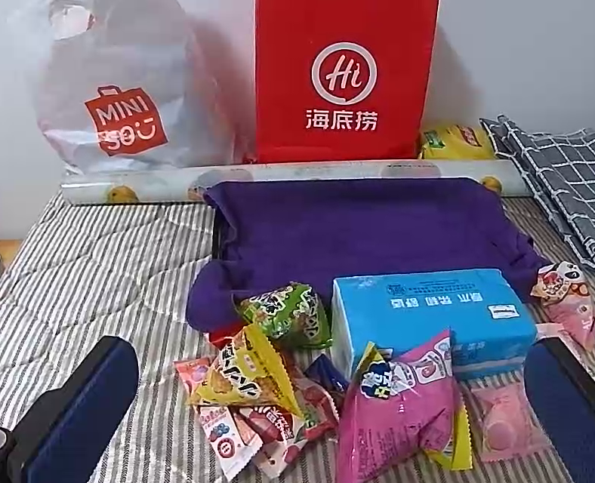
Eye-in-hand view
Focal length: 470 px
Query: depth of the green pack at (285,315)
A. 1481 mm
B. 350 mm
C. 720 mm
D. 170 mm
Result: B
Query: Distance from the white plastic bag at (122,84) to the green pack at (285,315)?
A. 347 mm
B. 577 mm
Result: A
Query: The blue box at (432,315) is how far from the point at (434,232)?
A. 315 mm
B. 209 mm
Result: B
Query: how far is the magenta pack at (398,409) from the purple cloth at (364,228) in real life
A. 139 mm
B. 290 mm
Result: B
